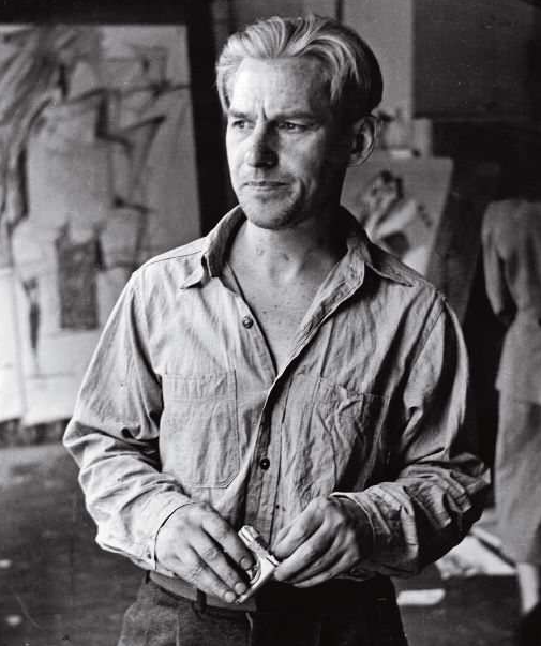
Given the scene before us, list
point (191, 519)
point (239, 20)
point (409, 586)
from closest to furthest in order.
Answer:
point (191, 519)
point (239, 20)
point (409, 586)

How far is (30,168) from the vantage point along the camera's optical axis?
176 cm

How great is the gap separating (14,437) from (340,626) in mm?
936

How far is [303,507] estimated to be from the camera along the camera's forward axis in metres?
1.11

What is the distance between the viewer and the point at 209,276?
3.83 feet

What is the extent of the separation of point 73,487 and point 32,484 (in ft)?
0.28

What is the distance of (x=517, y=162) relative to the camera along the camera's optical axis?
1802mm

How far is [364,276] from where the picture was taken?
1160 millimetres

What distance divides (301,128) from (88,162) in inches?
32.4

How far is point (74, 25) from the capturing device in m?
1.70

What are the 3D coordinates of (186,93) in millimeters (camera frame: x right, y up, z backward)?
(-172, 472, -1755)

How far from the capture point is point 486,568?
6.44ft

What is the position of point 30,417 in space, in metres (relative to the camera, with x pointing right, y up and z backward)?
(-0.51, -0.20, -1.82)

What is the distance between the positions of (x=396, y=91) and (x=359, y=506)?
3.26 ft

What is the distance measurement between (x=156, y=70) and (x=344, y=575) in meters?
1.09

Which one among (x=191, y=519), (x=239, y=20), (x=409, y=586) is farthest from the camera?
(x=409, y=586)

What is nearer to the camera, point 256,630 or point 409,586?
point 256,630

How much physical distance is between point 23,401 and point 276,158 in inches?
38.4

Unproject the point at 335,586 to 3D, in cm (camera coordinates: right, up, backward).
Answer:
(9, -36, -117)

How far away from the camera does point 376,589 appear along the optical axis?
3.97 feet

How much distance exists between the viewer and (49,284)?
1807 millimetres

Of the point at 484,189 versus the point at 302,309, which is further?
the point at 484,189

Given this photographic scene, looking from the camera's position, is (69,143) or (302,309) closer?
(302,309)
